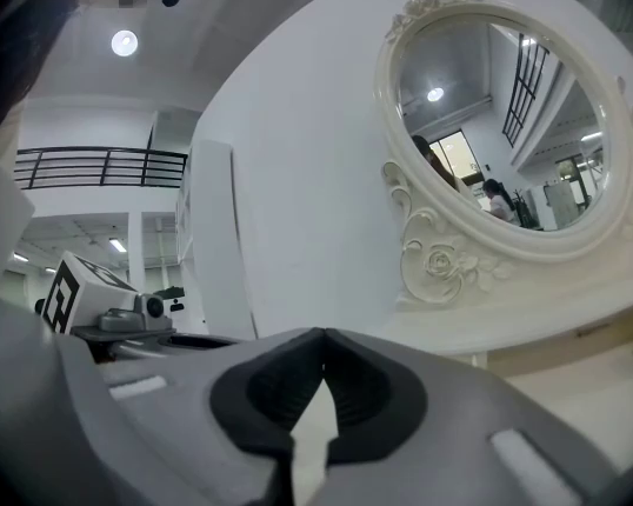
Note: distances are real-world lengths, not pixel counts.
**Measure the straight-line distance from the spot at (x=360, y=259) to the spot at (x=284, y=222).**
The spot at (x=360, y=259) and the spot at (x=284, y=222) are 0.353 m apart.

**From this vantage point, how far off is the spot at (x=360, y=259)?**
The depth of the spot at (x=360, y=259) is 0.460 m.

**Order the spot at (x=241, y=332) and the spot at (x=284, y=288) by distance to the camera: which is closest?**
For the spot at (x=241, y=332) versus the spot at (x=284, y=288), closer to the camera is the spot at (x=284, y=288).

**Range to the spot at (x=284, y=222)?**
From the lens, the spot at (x=284, y=222) is about 0.678 m away.

**hey which is further back, the spot at (x=370, y=247) or the spot at (x=274, y=175)**
Given the spot at (x=370, y=247) and the spot at (x=274, y=175), the farther one from the lens is the spot at (x=274, y=175).

**Along the viewing direction, how far away is the spot at (x=250, y=201)?**
The distance from the camera to the spot at (x=250, y=201) is 0.868 m.

**What distance is there between the spot at (x=284, y=288) and the spot at (x=250, y=201)?**
The 3D distance between the spot at (x=284, y=288) and the spot at (x=250, y=201) comes to 0.487 m.

